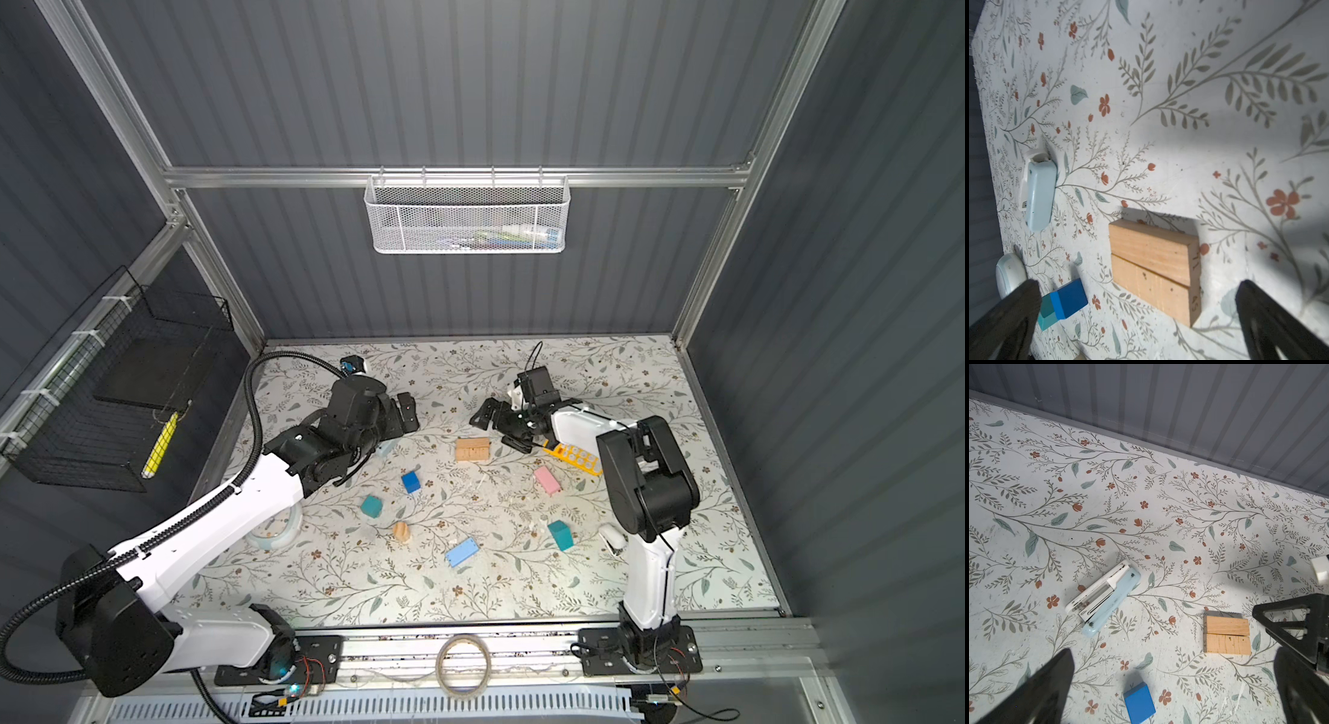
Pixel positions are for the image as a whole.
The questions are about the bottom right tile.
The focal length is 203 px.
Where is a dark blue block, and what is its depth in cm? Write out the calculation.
Position in the image: (1139, 703)
Opposite edges: (1126, 707), (1152, 699)
Size in the image = sqrt((1152 - 1126)^2 + (707 - 699)^2) = 27 px
Real size ≈ 3.0 cm
Distance = focal length * real size / size in the image = 203 * 3.0 / 27 = 22.6 cm
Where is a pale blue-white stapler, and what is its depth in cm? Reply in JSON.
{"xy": [1104, 598], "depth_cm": 27.8}
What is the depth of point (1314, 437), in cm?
45.4
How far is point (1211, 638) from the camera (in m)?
0.31
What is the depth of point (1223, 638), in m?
0.31
